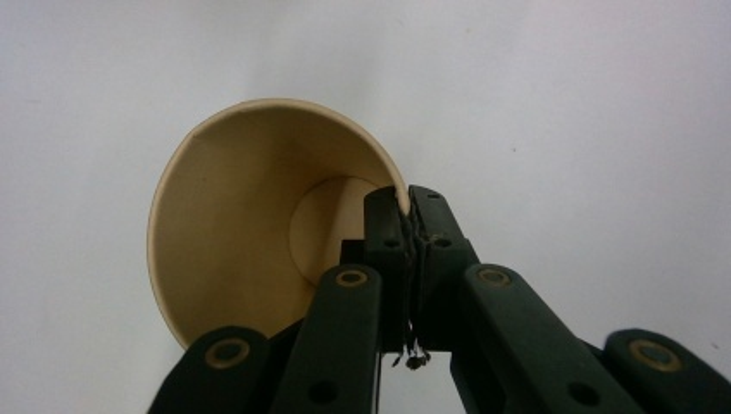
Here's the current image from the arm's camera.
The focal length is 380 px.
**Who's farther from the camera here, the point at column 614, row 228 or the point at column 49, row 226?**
The point at column 49, row 226.

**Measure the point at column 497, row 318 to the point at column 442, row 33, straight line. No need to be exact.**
16 cm.

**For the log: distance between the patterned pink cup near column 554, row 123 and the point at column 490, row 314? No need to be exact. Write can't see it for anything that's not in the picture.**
can't see it

